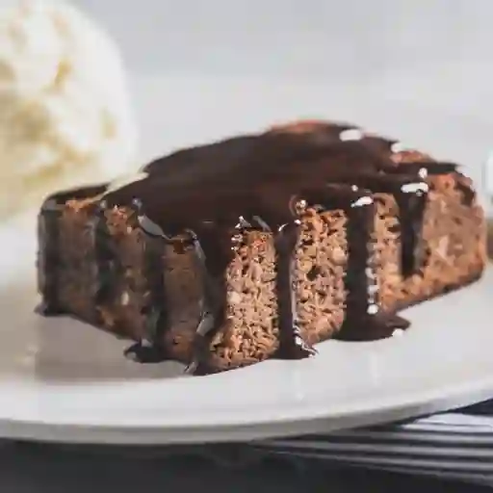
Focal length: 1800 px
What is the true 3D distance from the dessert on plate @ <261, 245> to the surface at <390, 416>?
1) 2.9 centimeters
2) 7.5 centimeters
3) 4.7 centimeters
3)
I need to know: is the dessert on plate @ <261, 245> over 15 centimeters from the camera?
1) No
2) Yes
2)
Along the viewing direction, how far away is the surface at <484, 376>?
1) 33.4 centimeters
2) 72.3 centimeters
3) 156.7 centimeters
1)
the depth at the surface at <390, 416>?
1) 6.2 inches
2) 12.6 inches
2)
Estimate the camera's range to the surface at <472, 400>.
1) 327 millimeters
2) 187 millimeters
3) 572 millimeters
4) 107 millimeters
1)
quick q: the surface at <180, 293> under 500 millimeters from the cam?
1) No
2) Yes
2)
